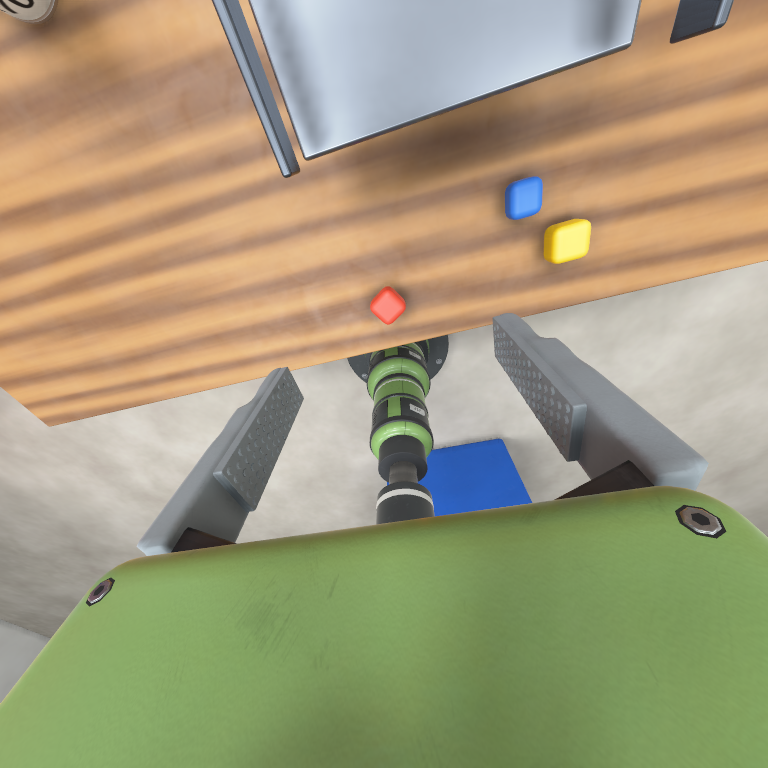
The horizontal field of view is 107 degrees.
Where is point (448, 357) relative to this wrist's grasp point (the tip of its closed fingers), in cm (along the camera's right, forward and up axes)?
(27.5, 106.6, 10.3)

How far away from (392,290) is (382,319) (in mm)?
34

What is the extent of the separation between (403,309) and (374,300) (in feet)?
0.113

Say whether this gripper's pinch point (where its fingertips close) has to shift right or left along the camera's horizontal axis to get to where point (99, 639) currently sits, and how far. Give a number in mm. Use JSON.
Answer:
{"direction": "left", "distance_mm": 47}

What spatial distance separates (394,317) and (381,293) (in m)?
0.030

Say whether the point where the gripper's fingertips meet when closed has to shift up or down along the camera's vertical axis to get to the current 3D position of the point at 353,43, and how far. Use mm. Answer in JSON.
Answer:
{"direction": "up", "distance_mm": 194}

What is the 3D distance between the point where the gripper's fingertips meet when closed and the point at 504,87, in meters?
0.201

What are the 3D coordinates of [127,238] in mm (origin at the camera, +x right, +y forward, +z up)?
(-281, 308, 159)

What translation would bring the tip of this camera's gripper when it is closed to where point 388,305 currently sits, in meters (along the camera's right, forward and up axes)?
(0.002, 0.170, 0.077)

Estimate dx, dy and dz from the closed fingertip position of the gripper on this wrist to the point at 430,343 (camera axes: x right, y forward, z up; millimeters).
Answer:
(184, 981, 151)

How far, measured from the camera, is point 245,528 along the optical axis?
77.61 inches

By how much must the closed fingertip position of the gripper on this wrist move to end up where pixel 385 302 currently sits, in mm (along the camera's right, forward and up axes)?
(-1, 168, 79)

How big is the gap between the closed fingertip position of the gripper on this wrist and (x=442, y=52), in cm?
19.7

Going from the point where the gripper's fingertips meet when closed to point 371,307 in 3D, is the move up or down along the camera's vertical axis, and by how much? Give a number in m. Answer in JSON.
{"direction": "up", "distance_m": 0.076}

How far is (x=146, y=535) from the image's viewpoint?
7.5cm

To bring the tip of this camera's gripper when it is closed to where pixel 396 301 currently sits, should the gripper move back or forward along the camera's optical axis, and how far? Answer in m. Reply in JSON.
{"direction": "forward", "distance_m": 0.168}

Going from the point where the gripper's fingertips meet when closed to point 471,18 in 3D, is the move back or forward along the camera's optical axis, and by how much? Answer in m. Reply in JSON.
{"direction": "forward", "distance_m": 0.019}

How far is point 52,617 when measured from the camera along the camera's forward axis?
9.723 ft

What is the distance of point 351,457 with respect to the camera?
1561 mm

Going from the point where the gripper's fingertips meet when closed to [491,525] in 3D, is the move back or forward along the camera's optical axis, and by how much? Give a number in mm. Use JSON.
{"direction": "back", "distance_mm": 103}
